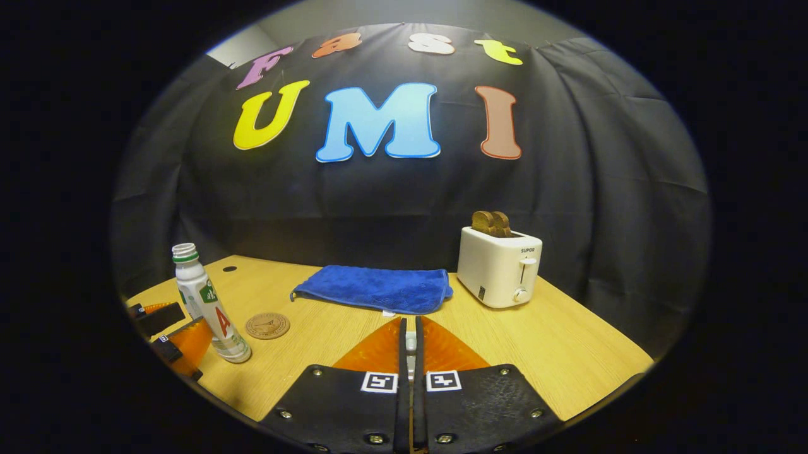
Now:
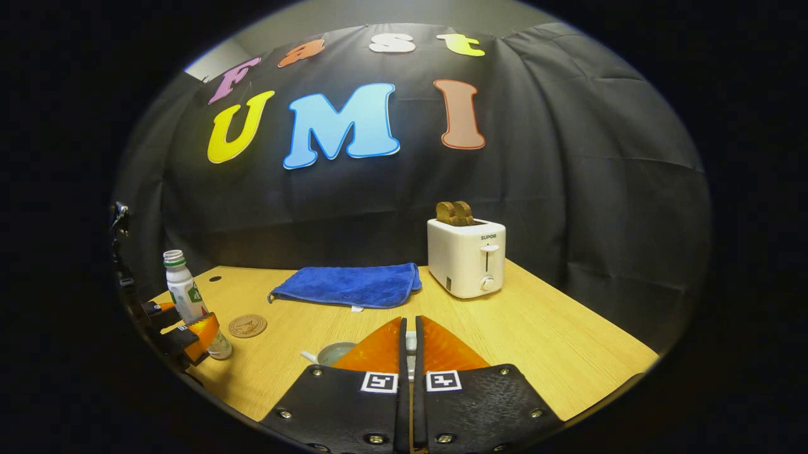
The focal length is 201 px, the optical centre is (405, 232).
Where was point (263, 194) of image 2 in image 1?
[291, 186]
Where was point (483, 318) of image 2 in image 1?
[515, 328]
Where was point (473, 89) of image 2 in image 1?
[512, 99]
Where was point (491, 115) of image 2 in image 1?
[528, 126]
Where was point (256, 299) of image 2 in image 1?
[277, 296]
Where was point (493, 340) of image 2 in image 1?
[525, 349]
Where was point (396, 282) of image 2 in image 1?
[429, 289]
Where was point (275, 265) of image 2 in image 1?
[298, 260]
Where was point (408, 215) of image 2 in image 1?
[441, 220]
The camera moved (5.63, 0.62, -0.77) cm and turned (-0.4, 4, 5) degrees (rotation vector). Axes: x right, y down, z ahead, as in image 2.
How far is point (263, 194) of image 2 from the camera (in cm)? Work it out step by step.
Match in image 1: (291, 186)
Lens distortion: too large to triangulate
Depth by eye ≈ 55.9 cm
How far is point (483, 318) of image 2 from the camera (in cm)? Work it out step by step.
Match in image 1: (515, 328)
Lens distortion: too large to triangulate
Depth by eye ≈ 31.5 cm
